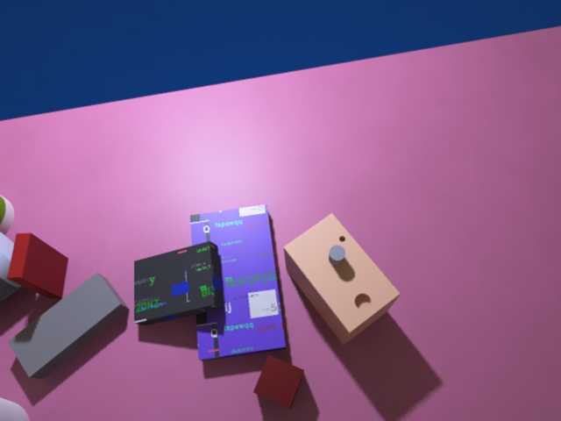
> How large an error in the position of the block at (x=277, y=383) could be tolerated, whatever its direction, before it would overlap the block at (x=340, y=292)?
approx. 4.1 cm
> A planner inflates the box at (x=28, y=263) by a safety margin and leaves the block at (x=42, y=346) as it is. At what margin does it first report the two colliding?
approx. 1.2 cm
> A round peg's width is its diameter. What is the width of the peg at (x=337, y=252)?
approx. 1.2 cm
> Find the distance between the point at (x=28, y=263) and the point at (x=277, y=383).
approx. 22.4 cm
